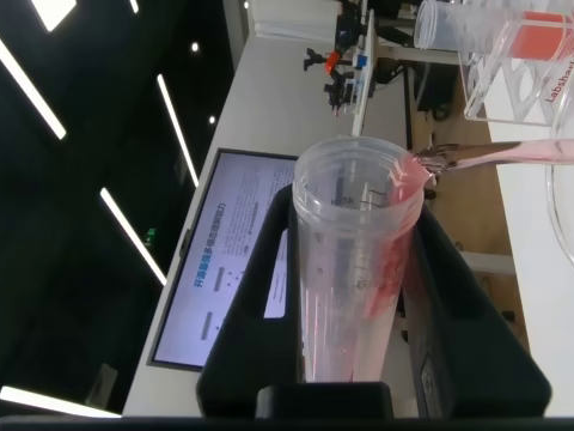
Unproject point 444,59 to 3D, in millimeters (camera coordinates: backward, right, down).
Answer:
(-2373, 1002, -993)

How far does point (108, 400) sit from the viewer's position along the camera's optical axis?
520.0 centimetres

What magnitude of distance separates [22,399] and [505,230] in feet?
16.067

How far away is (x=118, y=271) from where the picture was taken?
5.313m

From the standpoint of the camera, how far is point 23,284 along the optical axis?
422.6cm

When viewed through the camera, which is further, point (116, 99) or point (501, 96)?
point (116, 99)

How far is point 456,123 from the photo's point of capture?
2716mm

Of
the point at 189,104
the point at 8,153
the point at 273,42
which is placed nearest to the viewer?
the point at 8,153

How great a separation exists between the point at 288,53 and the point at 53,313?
4157 mm

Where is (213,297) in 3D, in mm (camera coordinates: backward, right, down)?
(-2980, -550, 621)

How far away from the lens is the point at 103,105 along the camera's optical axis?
5078 millimetres

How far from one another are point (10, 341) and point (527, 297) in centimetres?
501.4

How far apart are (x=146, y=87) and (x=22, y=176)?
218.0 centimetres

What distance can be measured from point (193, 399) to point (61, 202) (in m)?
2.978

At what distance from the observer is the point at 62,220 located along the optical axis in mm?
4613

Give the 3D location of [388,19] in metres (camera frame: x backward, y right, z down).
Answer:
(-3.277, 0.882, -1.699)

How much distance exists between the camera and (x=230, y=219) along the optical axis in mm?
3297

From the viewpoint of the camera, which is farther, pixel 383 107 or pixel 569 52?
pixel 383 107

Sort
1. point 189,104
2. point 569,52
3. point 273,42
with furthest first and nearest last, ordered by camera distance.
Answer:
point 189,104 → point 273,42 → point 569,52

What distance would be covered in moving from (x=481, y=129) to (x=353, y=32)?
1767mm

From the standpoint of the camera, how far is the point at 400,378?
3010 mm

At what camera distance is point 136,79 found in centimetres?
552.8

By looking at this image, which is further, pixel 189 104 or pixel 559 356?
pixel 189 104
